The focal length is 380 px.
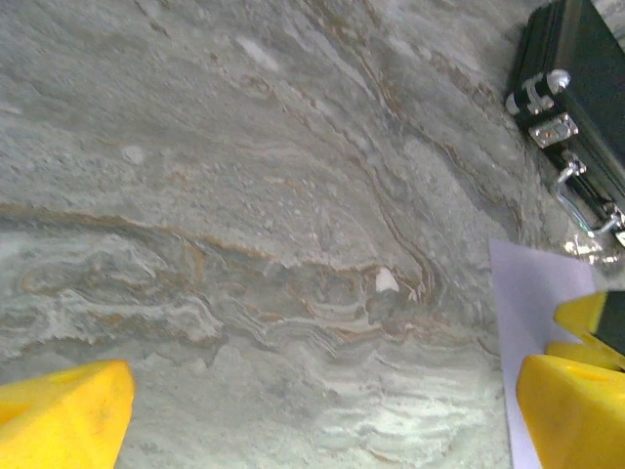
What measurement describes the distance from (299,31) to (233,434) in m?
0.271

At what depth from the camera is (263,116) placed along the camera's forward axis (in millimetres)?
250

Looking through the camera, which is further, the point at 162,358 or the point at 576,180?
the point at 576,180

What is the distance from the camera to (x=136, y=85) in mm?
209

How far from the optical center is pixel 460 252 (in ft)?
1.073

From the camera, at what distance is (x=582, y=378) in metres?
0.076

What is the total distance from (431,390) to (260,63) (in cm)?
25.8

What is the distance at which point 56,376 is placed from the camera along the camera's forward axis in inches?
3.18

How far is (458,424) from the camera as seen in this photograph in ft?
0.922

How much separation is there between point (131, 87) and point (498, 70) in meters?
0.403

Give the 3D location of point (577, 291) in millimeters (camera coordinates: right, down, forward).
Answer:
(290, 63, 422)

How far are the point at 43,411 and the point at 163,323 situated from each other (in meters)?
0.127

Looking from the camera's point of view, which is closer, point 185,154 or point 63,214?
point 63,214

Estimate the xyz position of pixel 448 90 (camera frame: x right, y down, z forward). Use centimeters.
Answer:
(12.9, -14.2, 37.4)

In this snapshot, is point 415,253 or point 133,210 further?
point 415,253

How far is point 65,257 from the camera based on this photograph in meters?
0.174

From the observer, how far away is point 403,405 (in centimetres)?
25.8
